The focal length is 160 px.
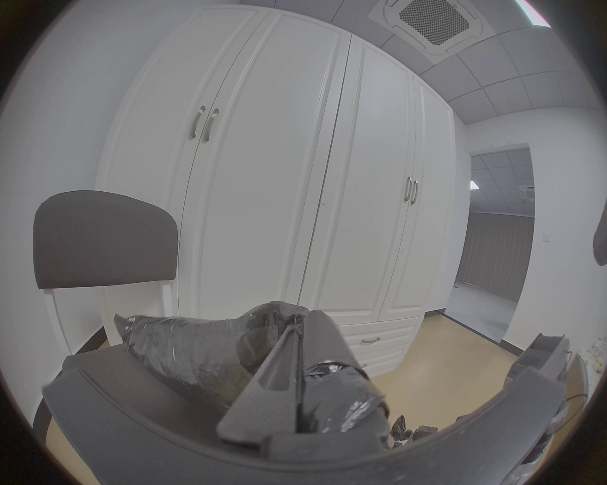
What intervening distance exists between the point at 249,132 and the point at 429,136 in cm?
83.3

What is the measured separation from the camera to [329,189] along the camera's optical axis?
507mm

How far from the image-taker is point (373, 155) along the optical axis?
52.9cm

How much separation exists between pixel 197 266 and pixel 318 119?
0.600m

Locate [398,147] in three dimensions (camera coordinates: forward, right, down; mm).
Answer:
(552, 388, -394)

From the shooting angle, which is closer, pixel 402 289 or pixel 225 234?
pixel 225 234

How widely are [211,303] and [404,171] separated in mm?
871

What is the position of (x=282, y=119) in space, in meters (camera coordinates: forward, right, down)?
(0.430, -0.065, -0.385)

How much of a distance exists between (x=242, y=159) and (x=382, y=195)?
49.8 centimetres

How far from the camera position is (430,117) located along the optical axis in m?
0.578

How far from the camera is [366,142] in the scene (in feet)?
1.686

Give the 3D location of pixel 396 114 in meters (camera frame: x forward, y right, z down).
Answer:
(0.527, 0.402, -0.557)

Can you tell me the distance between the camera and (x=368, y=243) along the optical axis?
58.3cm

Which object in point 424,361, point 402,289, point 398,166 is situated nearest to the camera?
point 398,166

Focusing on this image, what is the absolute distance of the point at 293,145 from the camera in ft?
1.491

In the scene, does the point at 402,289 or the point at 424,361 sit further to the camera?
the point at 424,361

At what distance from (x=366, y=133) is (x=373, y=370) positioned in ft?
3.857

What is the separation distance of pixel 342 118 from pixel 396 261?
60.1 centimetres

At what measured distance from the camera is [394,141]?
1.784 feet

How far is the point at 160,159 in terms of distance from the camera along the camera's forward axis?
35.4 cm

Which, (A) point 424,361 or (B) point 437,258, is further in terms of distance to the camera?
(A) point 424,361

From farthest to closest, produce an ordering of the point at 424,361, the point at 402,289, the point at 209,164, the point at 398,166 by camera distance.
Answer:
the point at 424,361, the point at 402,289, the point at 398,166, the point at 209,164

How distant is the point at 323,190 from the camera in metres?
0.503
